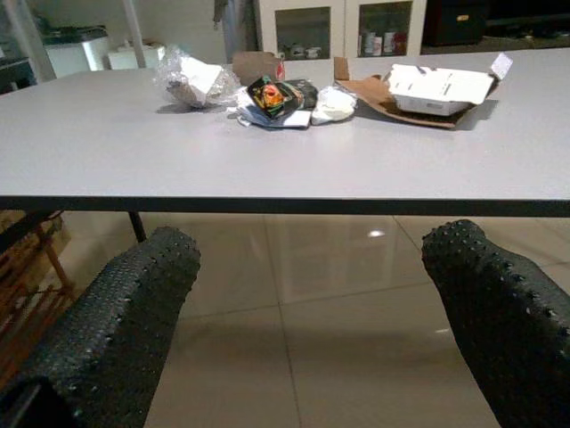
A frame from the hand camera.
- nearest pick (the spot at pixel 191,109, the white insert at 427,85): white insert at 427,85
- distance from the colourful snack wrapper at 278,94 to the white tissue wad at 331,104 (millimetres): 67
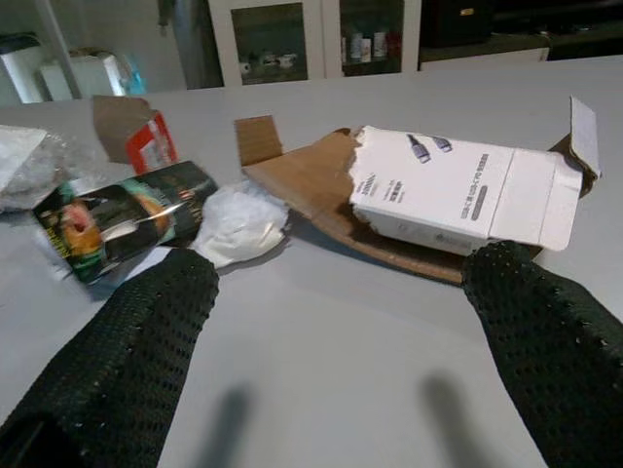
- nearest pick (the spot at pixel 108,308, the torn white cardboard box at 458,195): spot at pixel 108,308
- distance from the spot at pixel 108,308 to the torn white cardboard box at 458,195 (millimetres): 168
